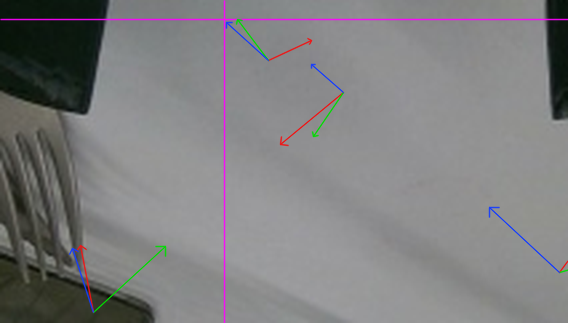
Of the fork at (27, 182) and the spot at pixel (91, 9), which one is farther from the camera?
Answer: The fork at (27, 182).
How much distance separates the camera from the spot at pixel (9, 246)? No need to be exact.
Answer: Approx. 0.20m.
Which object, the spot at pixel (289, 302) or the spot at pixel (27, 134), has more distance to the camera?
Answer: The spot at pixel (289, 302).
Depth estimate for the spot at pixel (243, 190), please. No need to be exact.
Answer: Approx. 0.18m.
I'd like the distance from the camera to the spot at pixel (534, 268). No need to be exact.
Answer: Approx. 0.21m.
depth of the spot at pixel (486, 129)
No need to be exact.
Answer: Approx. 0.17m.
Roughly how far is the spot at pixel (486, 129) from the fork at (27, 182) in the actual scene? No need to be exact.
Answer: Approx. 0.13m.
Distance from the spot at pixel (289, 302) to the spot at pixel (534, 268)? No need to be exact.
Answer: Approx. 0.09m.
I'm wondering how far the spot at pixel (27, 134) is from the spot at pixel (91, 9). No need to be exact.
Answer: Approx. 0.09m.
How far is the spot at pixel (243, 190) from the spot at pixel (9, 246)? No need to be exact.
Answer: Approx. 0.08m.
